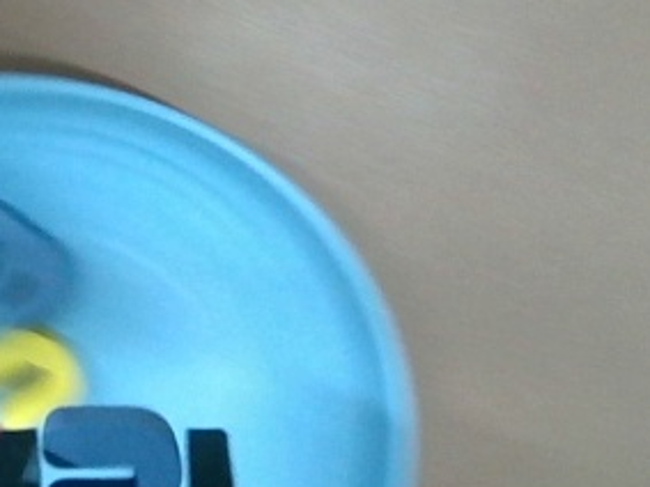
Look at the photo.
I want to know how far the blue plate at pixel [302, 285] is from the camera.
The depth of the blue plate at pixel [302, 285] is 8.8 in.
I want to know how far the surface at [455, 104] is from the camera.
The depth of the surface at [455, 104] is 9.6 in.
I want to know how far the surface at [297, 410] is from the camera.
The depth of the surface at [297, 410] is 9.5 in.
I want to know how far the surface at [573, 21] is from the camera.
The depth of the surface at [573, 21] is 9.6 in.
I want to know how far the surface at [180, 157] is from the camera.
The depth of the surface at [180, 157] is 8.1 in.
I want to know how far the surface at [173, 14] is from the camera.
The depth of the surface at [173, 14] is 8.5 in.
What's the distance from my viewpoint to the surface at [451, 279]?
The estimated depth of the surface at [451, 279] from the camera is 10.1 in.
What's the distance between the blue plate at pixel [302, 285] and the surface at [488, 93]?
The Euclidean distance from the blue plate at pixel [302, 285] to the surface at [488, 93] measures 2.9 in.
